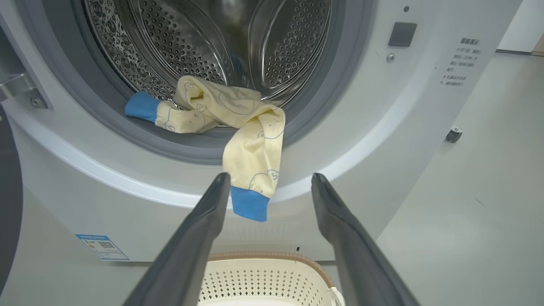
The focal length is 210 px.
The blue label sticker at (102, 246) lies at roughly 39.5 centimetres from the camera.
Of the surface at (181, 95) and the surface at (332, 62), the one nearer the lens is the surface at (332, 62).
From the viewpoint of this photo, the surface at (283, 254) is 36.0 centimetres away.
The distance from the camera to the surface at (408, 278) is 47.0 centimetres.
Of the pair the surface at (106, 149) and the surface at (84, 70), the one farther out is the surface at (106, 149).
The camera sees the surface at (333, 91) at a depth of 23.3 centimetres.
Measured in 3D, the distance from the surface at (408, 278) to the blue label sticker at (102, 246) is 64.0 centimetres.
